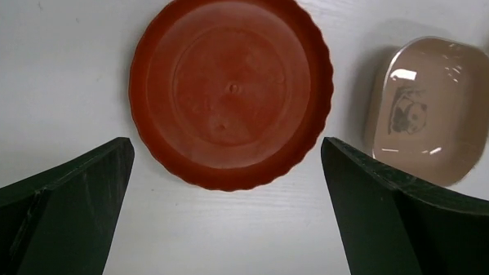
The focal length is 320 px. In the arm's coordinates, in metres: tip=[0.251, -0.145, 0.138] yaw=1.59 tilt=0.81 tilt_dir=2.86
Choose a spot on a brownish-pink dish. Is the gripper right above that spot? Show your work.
Brownish-pink dish: pixel (434, 91)
Going straight down, the gripper lands at: (188, 110)
Offset right in the image ≈ 0.262 m
Offset up in the image ≈ 0.008 m
Image right, in the arm's axes = (cos(yaw), sin(yaw)) = (cos(1.59), sin(1.59)) = (-0.019, 1.000)
Image up, in the arm's axes = (-sin(yaw), cos(yaw)) = (-1.000, -0.019)
Move = offset right · image right + offset up · image up = 0.262 · (-0.019, 1.000) + 0.008 · (-1.000, -0.019) = (-0.013, 0.262) m
Target = tip + move = (0.251, -0.145) + (-0.013, 0.262) = (0.238, 0.117) m
Distance to move = √((-0.013)² + 0.262²) = 0.262 m
Lined up (within 0.02 m)? 0.262 ≥ 0.02, so no
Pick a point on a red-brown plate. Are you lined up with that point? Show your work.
Red-brown plate: pixel (231, 87)
Going straight down, the gripper lands at: (188, 110)
Offset right in the image ≈ 0.037 m
Offset up in the image ≈ 0.018 m
Image right, in the arm's axes = (cos(yaw), sin(yaw)) = (cos(1.59), sin(1.59)) = (-0.019, 1.000)
Image up, in the arm's axes = (-sin(yaw), cos(yaw)) = (-1.000, -0.019)
Move = offset right · image right + offset up · image up = 0.037 · (-0.019, 1.000) + 0.018 · (-1.000, -0.019) = (-0.019, 0.037) m
Target = tip + move = (0.251, -0.145) + (-0.019, 0.037) = (0.232, -0.108) m
Distance to move = √((-0.019)² + 0.037²) = 0.042 m
Lined up (within 0.02 m)? 0.042 ≥ 0.02, so no
